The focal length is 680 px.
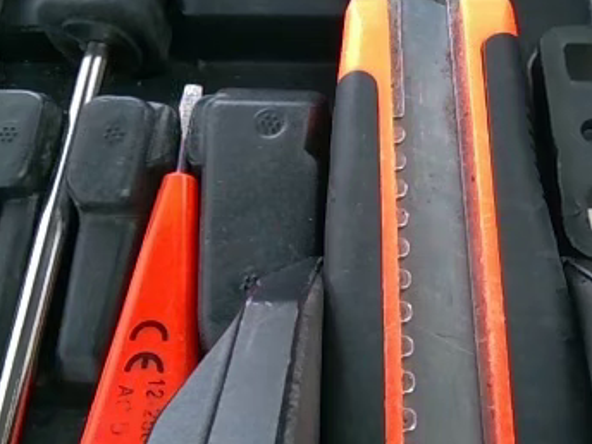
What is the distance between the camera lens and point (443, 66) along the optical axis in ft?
0.34

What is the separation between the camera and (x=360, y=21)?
10.8 cm

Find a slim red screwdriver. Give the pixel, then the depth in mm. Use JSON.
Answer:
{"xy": [123, 417], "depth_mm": 101}

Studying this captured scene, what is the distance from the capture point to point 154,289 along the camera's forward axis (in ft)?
0.36

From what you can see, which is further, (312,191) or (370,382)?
(312,191)

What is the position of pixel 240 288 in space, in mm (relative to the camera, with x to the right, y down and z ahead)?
(-8, 10, 108)

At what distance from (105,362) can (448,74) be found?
7.0 cm

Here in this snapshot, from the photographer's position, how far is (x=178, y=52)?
14.7 cm

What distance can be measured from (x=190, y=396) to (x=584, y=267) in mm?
52

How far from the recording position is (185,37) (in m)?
0.14

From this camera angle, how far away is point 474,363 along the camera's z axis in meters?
0.08

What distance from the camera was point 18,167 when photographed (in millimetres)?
123

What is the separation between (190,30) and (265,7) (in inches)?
0.65

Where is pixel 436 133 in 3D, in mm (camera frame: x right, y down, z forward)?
(21, -13, 99)

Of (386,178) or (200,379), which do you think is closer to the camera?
(200,379)

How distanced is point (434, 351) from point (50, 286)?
6.6 centimetres

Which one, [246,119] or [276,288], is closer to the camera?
[276,288]

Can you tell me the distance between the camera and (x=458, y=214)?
94 mm
